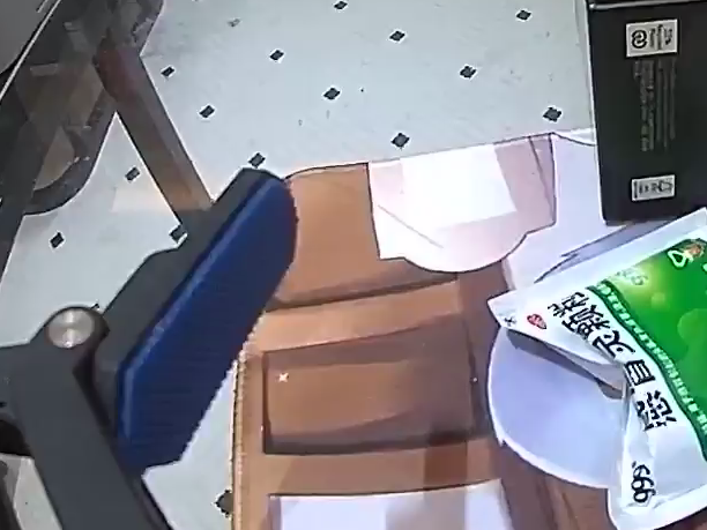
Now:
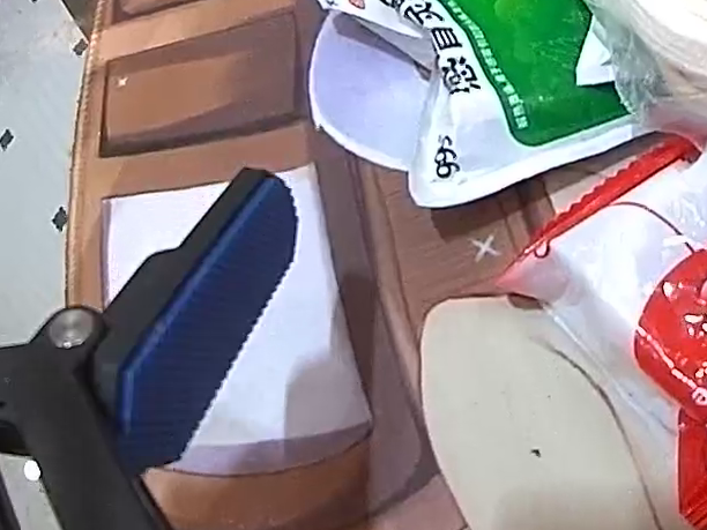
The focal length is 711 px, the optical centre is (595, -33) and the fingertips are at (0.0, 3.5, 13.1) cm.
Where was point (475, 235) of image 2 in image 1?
out of view
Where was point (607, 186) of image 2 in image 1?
out of view
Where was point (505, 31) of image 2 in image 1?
[690, 352]
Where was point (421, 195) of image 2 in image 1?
[620, 521]
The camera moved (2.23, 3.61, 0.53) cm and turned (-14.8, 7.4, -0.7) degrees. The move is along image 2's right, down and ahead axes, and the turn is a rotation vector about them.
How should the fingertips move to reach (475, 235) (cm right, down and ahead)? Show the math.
In image 1: out of view, so can't triangulate
Depth by eye ≈ 14.1 cm
Right of the camera ≈ -2.5 cm
Down from the camera ≈ 5.7 cm
Offset = (right, down, depth) - fingertips = (-2.5, 5.7, 14.1) - (0.0, 3.5, 13.1) = (-2.5, 2.2, 1.0) cm
Between the fingers? no
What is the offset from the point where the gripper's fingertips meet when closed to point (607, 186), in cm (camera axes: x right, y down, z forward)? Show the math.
In image 1: out of view, so can't triangulate
Depth by eye ≈ 13.6 cm
Right of the camera = (x - centre x) * depth / focal length = (607 - 595) * 13.6 / 711 = 0.2 cm
Down from the camera = (y - centre y) * depth / focal length = (186 - (-33)) * 13.6 / 711 = 4.2 cm
Offset = (right, down, depth) - fingertips = (0.2, 4.2, 13.6) - (0.0, 3.5, 13.1) = (0.2, 0.7, 0.5) cm
Between the fingers? yes
